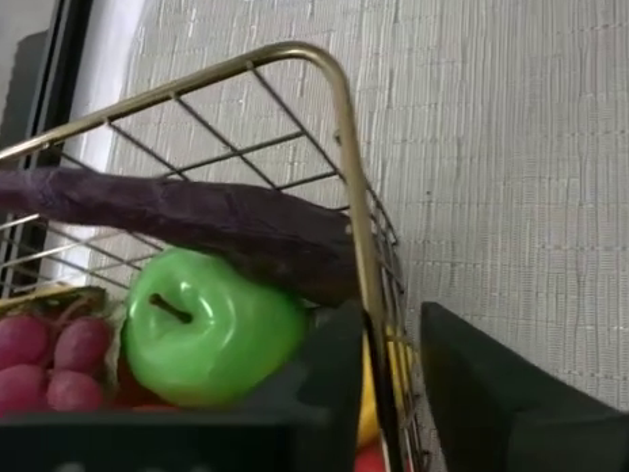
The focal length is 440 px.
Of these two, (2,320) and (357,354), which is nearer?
(357,354)

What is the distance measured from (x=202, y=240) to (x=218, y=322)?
0.054 meters

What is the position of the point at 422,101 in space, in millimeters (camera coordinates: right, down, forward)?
(58, -72, 233)

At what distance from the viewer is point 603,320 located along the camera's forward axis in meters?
0.174

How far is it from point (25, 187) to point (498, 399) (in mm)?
137

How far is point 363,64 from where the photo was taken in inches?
9.98

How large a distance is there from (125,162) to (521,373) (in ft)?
1.034

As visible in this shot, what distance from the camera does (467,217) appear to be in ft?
0.684

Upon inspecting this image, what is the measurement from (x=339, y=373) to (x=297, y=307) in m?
0.131

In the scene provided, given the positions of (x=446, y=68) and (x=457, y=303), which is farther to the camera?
(x=446, y=68)

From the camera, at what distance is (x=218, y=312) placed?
185 mm

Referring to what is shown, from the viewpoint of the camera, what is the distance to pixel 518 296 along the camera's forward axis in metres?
0.191

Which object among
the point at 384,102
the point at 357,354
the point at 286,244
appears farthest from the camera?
the point at 384,102

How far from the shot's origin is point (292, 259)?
0.156 m

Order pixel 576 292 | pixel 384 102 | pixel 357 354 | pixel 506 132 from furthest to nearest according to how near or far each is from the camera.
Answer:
pixel 384 102 → pixel 506 132 → pixel 576 292 → pixel 357 354

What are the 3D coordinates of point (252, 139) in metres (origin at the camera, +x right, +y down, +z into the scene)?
(-0.037, -0.060, 0.277)

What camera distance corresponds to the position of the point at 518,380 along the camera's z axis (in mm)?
63

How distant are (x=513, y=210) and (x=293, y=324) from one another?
11.5 centimetres

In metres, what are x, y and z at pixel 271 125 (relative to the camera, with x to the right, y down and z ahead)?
(-0.025, -0.068, 0.274)

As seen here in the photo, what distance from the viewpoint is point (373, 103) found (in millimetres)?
245

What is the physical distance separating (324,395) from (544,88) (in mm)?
205

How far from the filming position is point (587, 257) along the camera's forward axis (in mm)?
182

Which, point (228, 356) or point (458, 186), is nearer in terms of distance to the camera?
point (228, 356)
